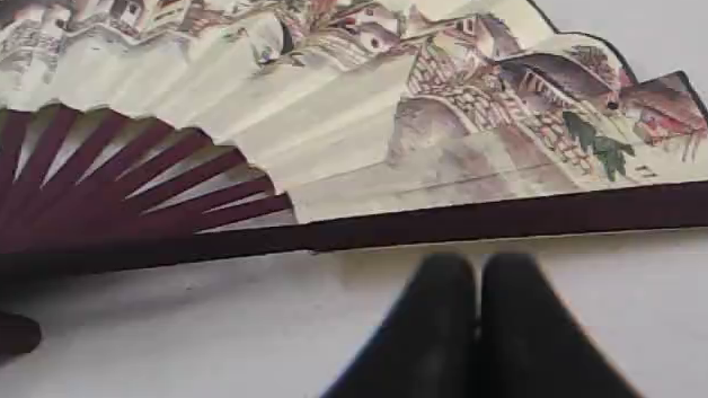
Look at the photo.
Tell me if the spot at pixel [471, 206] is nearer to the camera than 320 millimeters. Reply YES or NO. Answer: NO
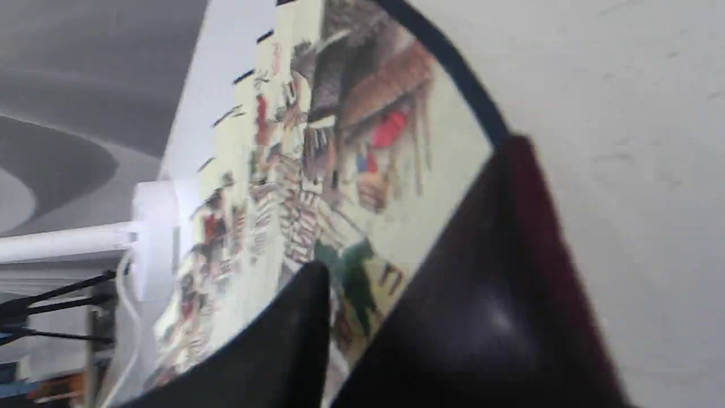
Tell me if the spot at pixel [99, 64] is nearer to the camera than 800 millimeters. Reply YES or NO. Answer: NO
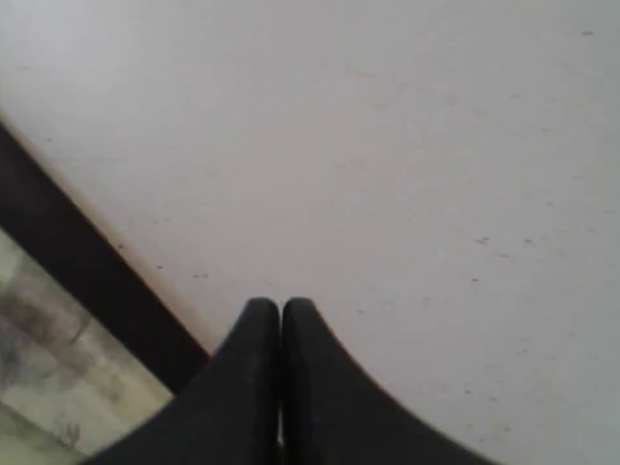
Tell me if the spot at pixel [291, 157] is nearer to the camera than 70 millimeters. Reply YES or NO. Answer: NO
